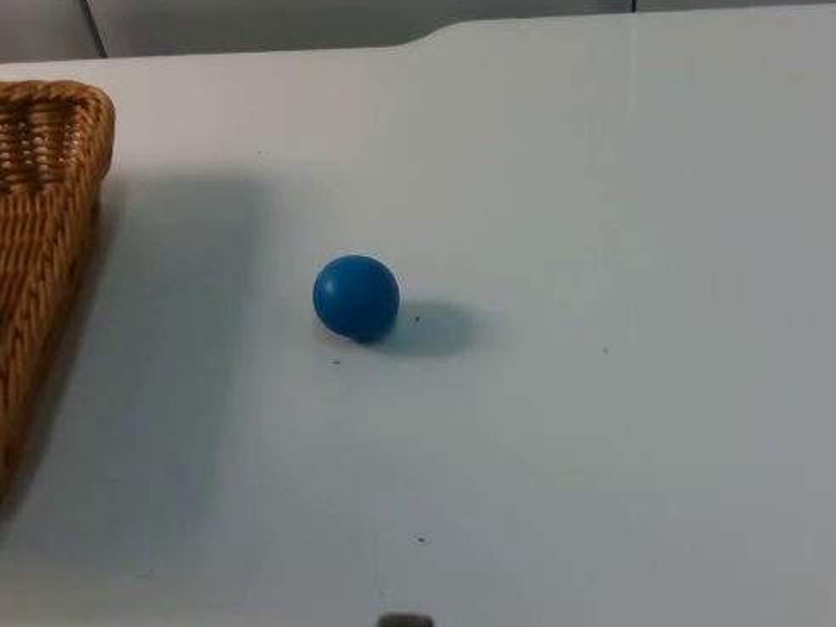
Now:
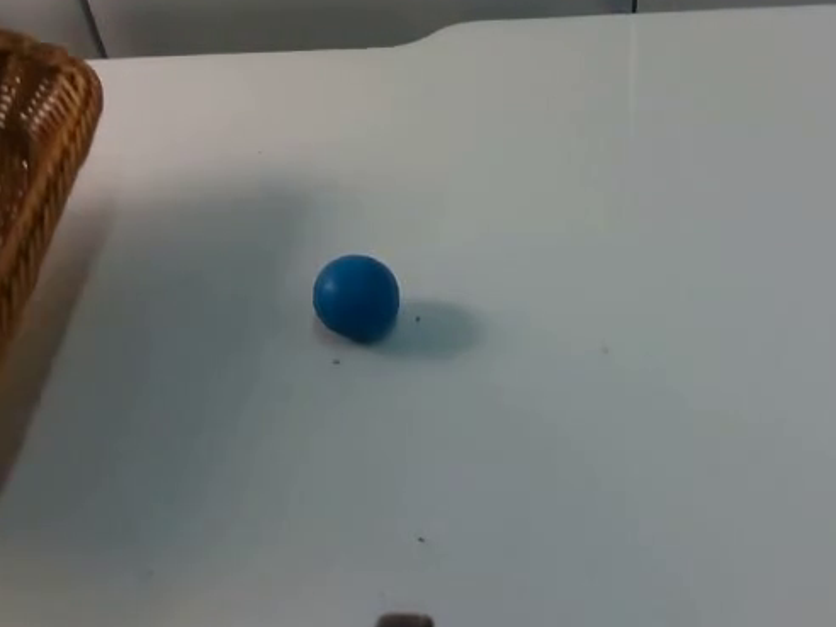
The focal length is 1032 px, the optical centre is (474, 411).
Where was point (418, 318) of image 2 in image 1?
[418, 318]
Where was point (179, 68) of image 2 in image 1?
[178, 68]
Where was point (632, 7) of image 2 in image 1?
[632, 6]
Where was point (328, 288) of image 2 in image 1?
[328, 288]
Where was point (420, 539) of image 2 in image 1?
[419, 540]
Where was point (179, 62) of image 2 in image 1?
[178, 61]
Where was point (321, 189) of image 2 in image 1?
[321, 189]
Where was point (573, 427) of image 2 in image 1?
[573, 427]
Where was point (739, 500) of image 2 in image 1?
[739, 501]
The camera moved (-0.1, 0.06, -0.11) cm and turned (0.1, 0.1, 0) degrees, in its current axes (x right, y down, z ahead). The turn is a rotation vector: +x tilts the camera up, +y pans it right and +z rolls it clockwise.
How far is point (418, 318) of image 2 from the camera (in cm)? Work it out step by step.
In image 1: (418, 318)
Lens distortion: small
With the camera's turn undone = (418, 318) rotated by (-0.1, -0.1, 0) degrees = (416, 320)
Shift in x = 416 - 418 = -2 px, too small to triangulate
Estimated depth ~ 54.3 cm
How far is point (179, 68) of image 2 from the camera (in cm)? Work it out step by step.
In image 1: (178, 68)
Lens distortion: small
With the camera's turn undone = (178, 68) rotated by (-0.1, -0.1, 0) degrees = (176, 70)
Shift in x = 176 - 179 = -3 px, too small to triangulate
Estimated depth ~ 72.4 cm
